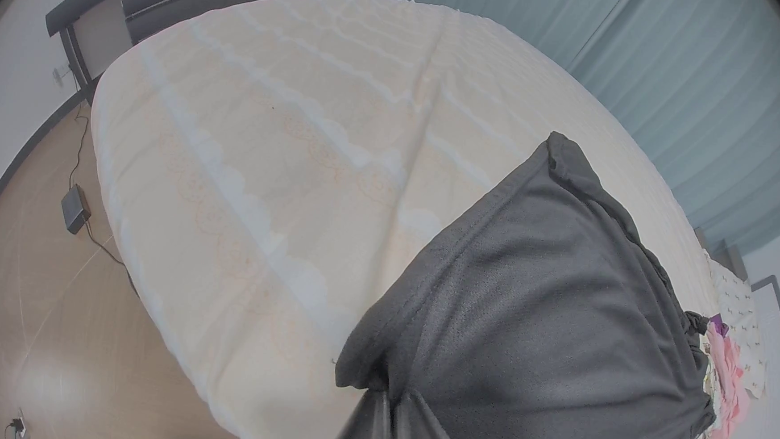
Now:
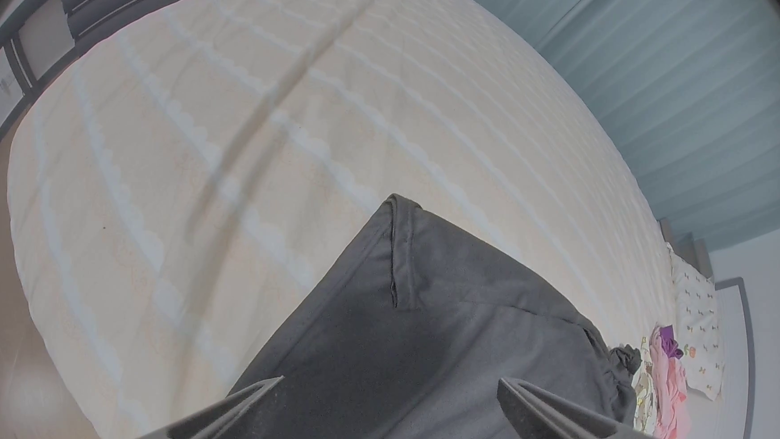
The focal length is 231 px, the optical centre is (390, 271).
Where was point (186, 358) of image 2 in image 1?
[382, 223]
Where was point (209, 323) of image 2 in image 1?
[408, 195]
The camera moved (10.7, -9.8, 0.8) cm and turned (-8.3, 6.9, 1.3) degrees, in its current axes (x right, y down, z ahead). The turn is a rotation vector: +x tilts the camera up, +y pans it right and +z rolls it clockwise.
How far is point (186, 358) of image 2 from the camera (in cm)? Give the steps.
Match in image 1: (382, 223)
Lens distortion: too large to triangulate
Depth ≈ 10.9 cm
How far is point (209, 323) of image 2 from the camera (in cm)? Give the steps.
Match in image 1: (408, 195)
Lens distortion: too large to triangulate
Depth ≈ 12.0 cm
